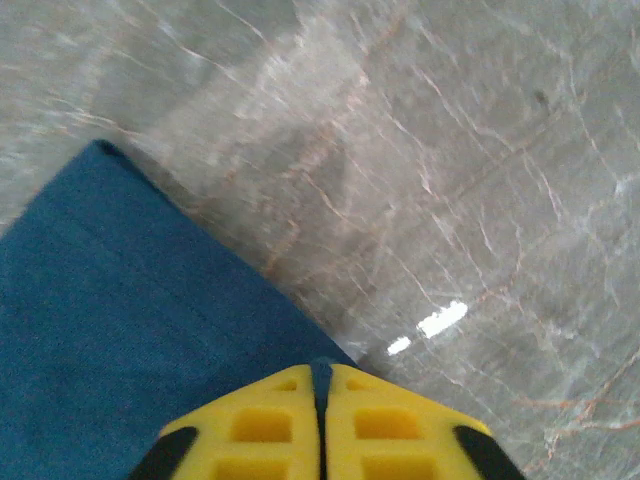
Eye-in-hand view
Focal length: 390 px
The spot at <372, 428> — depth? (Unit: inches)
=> 2.8 inches
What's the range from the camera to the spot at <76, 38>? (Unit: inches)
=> 4.0 inches
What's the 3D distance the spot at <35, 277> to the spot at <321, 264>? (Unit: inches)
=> 3.2 inches
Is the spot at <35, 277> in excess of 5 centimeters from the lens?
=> Yes
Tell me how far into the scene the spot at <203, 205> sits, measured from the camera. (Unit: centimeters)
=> 11.3 centimeters
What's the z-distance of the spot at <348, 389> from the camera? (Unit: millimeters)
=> 78 millimeters
